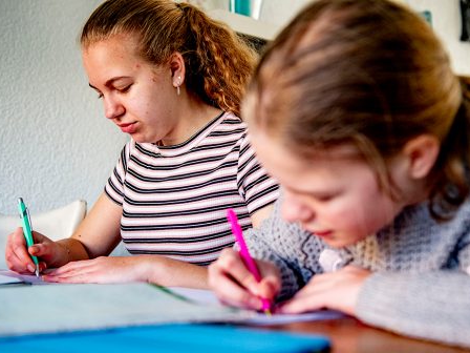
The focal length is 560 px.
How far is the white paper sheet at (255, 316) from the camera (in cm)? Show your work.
Endpoints: (166, 288), (343, 316)
Actual size ≈ 18.9 cm
Apparent size = √((343 − 166)² + (316 − 288)²) = 179 px
Depth = focal length × actual size / apparent size = 560 × 18.9 / 179 = 59.1 cm
